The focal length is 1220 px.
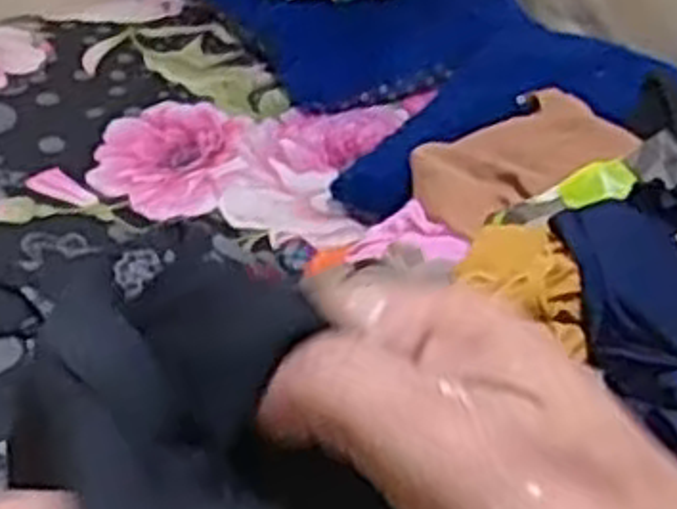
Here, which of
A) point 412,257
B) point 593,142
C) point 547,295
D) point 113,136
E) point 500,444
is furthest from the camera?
point 113,136

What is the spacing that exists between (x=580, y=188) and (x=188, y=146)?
493 mm

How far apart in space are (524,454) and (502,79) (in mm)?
1278

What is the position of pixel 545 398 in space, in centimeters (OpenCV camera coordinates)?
(3.8, 2.7, 23.3)

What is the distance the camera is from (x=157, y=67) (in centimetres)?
153.6

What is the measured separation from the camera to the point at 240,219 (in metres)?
1.293

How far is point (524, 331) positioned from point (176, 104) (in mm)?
1243

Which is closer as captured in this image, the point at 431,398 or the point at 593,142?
the point at 431,398

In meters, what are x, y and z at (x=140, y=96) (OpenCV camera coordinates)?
(-0.241, -0.192, 1.466)

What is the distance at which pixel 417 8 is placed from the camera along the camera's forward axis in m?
1.615

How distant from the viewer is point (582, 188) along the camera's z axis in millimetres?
1081

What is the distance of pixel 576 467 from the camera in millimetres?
228

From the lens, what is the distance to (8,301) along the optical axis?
111.1 cm

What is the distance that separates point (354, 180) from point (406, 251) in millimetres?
296

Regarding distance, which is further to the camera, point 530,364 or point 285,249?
point 285,249

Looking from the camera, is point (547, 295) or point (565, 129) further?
point (565, 129)

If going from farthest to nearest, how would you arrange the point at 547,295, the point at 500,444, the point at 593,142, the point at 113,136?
the point at 113,136 → the point at 593,142 → the point at 547,295 → the point at 500,444

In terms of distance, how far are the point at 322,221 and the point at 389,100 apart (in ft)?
0.949

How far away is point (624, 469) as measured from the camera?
0.232 meters

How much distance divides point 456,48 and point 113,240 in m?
0.589

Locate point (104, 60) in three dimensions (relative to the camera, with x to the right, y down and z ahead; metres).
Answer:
(-0.297, -0.247, 1.525)

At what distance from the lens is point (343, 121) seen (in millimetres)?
1478

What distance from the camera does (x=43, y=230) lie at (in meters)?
1.223
